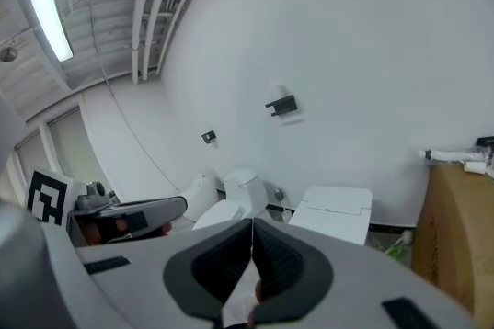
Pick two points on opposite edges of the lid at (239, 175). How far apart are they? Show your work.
Physical size ≈ 22.2 cm
Edges: (228, 174), (253, 178)
Apparent size = √((253 - 228)² + (178 - 174)²) = 25 px
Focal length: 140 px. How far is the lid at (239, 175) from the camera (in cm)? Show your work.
Distance from the camera = focal length · physical size / apparent size = 140 · 22.2 / 25 = 124.3 cm
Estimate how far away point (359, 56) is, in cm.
43.8
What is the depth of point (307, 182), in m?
0.980
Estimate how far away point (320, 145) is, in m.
0.782
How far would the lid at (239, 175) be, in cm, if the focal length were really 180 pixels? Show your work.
Distance from the camera = focal length · physical size / apparent size = 180 · 22.2 / 25 = 159.8 cm
